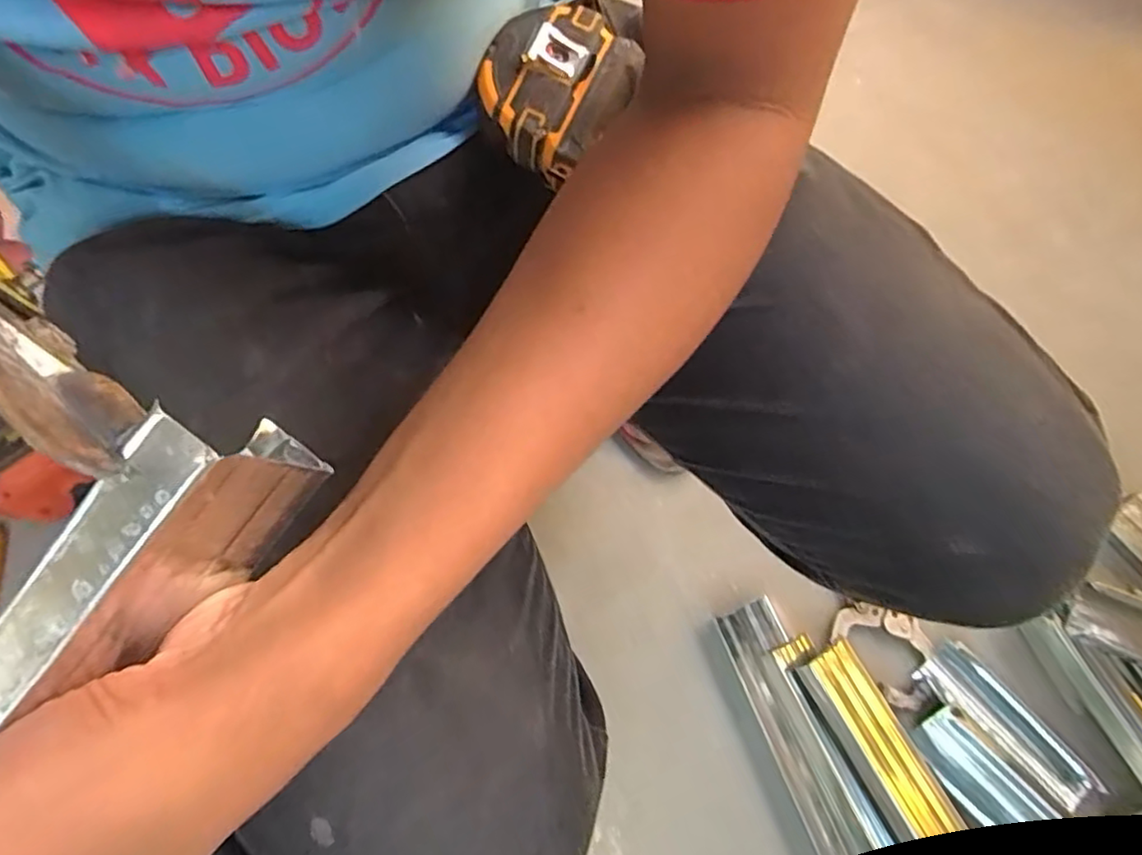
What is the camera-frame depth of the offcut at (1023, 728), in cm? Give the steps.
Edges: (930, 654), (1101, 805)
Real span across the view ≈ 17.8 cm
Apparent span = √((1101 − 930)² + (805 − 654)²) = 228 px
Focal length ≈ 650 px
Depth = focal length × real span / apparent span = 650 × 17.8 / 228 = 50.7 cm
